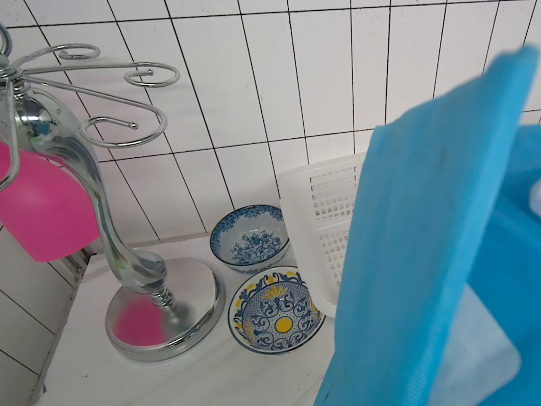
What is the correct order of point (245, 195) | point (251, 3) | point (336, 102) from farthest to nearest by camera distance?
1. point (245, 195)
2. point (336, 102)
3. point (251, 3)

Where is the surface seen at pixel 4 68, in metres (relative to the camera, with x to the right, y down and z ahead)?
(-0.204, -0.098, 0.354)

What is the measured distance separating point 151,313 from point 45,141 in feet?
0.79

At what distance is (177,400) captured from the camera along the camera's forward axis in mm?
426

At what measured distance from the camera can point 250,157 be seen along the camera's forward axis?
552mm

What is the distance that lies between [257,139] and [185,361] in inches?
11.85

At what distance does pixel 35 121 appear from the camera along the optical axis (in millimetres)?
354

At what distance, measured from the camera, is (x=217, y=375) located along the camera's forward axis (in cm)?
43.7

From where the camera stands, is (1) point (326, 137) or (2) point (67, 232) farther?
(1) point (326, 137)

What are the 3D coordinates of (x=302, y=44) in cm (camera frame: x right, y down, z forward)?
(4.8, -18.9, 46.7)

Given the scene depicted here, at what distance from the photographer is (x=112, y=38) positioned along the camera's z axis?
452 mm

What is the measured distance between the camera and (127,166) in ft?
1.79

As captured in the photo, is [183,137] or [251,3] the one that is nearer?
[251,3]

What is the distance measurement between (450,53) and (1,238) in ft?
2.17

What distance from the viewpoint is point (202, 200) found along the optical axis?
1.934 ft

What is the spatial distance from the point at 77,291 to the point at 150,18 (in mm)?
384

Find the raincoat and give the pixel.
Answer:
[521, 307]

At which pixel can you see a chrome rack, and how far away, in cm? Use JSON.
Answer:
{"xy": [91, 174], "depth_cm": 39.4}

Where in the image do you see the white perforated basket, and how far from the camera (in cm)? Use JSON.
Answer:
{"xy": [324, 200], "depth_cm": 59.5}

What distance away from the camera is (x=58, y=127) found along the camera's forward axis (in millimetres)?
365
